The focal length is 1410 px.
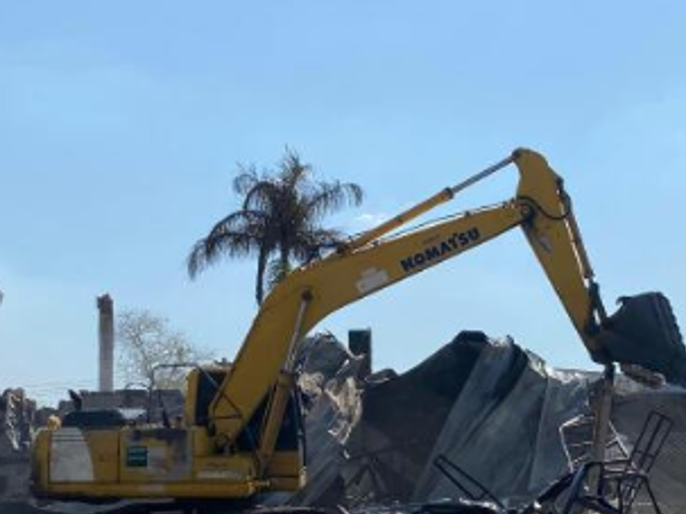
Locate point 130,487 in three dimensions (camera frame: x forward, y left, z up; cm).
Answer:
(1494, 226, -245)

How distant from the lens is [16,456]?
23.0 metres

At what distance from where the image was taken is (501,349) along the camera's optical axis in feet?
67.8

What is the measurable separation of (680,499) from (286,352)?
7645 millimetres

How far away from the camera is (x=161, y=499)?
14.9 m

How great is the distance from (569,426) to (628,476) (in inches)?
159

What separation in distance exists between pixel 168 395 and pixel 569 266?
973 cm

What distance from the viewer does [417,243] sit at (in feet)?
51.1

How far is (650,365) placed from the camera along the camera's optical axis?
13930mm

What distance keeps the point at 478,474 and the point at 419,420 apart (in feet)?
5.67

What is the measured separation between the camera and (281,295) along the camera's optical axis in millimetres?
15521

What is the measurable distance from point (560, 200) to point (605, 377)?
1.98 meters

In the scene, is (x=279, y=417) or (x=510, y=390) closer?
(x=279, y=417)

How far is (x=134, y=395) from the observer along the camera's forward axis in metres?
24.4

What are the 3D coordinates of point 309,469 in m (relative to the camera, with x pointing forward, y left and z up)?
(19.89, 0.48, -3.01)

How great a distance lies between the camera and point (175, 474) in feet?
48.7

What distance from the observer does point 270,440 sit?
15.2 m

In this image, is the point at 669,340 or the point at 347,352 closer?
the point at 669,340

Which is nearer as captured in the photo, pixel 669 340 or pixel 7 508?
pixel 669 340

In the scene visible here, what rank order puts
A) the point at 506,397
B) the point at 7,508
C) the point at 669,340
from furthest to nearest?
1. the point at 506,397
2. the point at 7,508
3. the point at 669,340

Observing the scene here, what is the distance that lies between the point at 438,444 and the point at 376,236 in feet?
19.1

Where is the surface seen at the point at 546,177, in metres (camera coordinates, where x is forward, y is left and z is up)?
(15.34, -2.21, 0.85)

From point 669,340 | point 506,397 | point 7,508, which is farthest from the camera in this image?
point 506,397
